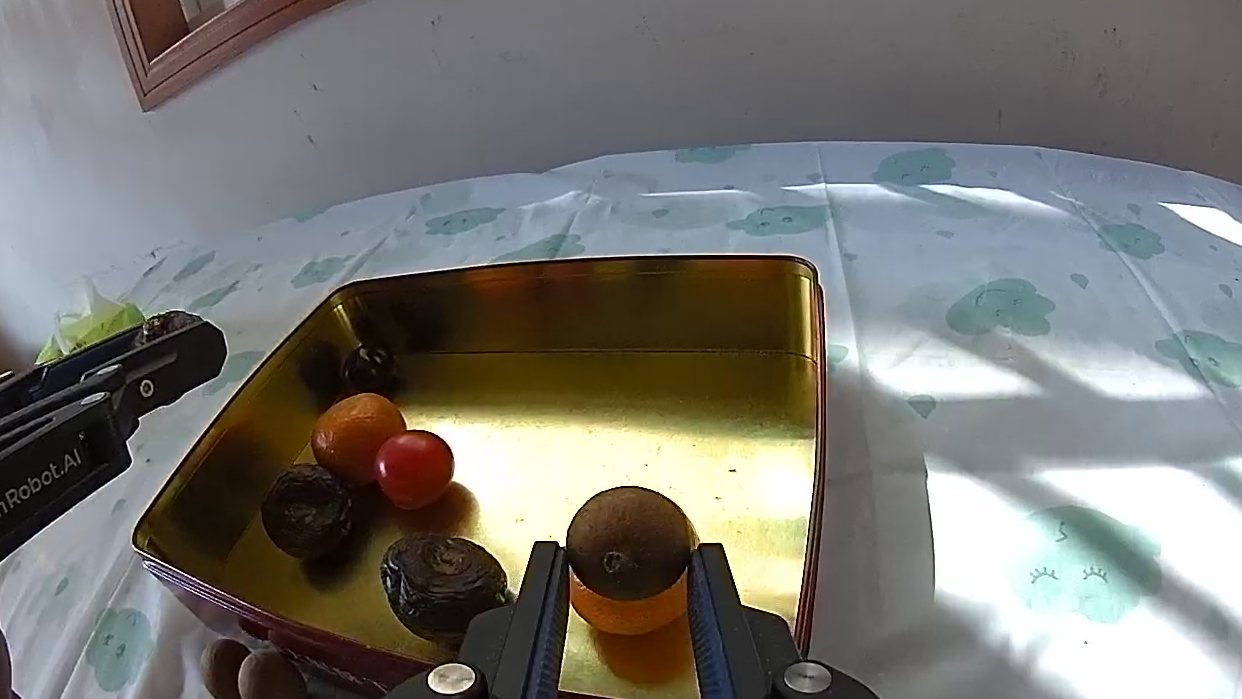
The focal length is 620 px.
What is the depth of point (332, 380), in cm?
29.1
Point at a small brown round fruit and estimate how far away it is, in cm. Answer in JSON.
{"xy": [271, 684], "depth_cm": 15.7}
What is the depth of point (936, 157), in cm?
38.5
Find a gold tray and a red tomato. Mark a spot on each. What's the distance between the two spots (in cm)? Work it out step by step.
Gold tray: pixel (566, 381), depth ≈ 27.3 cm
Red tomato: pixel (416, 458), depth ≈ 21.8 cm
Difference in the image plane ≈ 5.9 cm
Depth difference = 27.3 − 21.8 = 5.5 cm
Total distance = √(difference in the image plane² + depth difference²) = √(5.9² + 5.5²) = 8.1 cm
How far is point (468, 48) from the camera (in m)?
0.556
